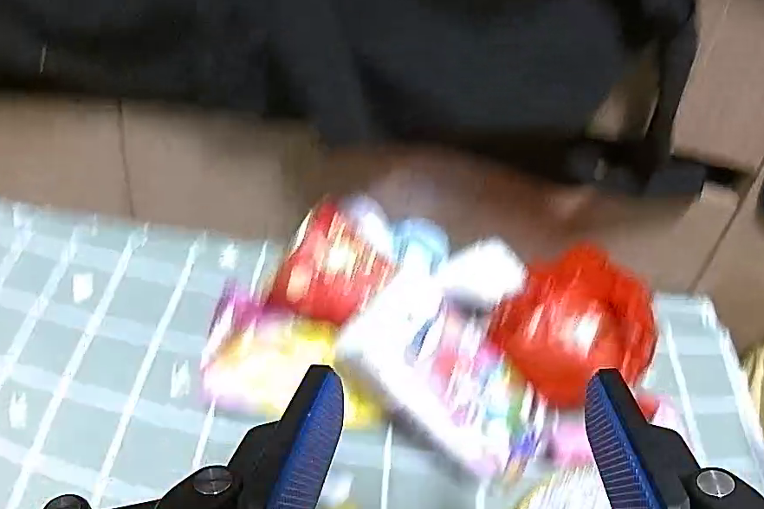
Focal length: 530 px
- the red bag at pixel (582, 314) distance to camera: 279 mm
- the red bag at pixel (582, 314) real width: 89 mm
